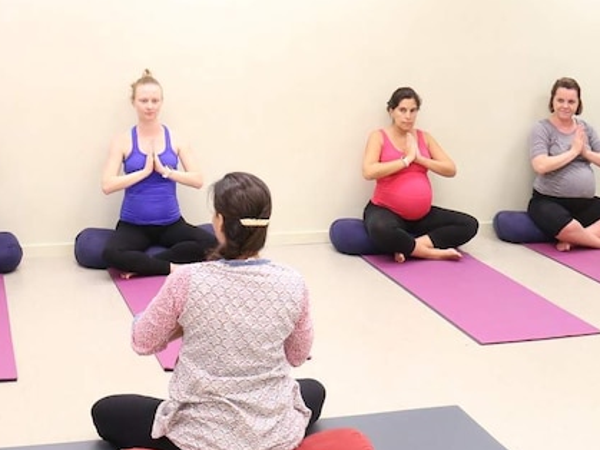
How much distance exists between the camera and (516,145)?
6460mm

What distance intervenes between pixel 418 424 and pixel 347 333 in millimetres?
980

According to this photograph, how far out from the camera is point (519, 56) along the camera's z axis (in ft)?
20.8

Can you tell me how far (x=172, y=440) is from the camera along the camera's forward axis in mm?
3021

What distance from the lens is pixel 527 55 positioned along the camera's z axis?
637 centimetres

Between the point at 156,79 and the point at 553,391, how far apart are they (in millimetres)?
2778

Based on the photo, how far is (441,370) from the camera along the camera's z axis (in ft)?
13.7

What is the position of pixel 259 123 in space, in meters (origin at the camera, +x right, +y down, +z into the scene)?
(-0.23, -0.58, 5.89)

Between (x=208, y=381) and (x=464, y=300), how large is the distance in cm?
242

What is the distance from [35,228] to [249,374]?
2.97 m

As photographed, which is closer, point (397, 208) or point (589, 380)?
point (589, 380)

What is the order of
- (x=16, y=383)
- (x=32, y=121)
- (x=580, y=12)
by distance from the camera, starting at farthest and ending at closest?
(x=580, y=12), (x=32, y=121), (x=16, y=383)

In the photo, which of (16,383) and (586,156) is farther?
(586,156)

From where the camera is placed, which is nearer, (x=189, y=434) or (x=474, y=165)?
(x=189, y=434)

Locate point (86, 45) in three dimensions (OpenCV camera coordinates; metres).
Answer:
(-1.15, -0.97, 5.47)

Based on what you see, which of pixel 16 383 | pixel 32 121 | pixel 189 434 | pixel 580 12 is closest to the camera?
pixel 189 434

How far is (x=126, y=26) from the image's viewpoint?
5.52 metres

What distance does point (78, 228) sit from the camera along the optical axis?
222 inches

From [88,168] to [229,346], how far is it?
2.94 metres

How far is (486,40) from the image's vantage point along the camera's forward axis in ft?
20.5

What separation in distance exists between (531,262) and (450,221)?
0.50 m

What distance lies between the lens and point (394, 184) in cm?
588

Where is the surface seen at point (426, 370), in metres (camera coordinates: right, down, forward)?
(0.50, 0.58, 4.18)
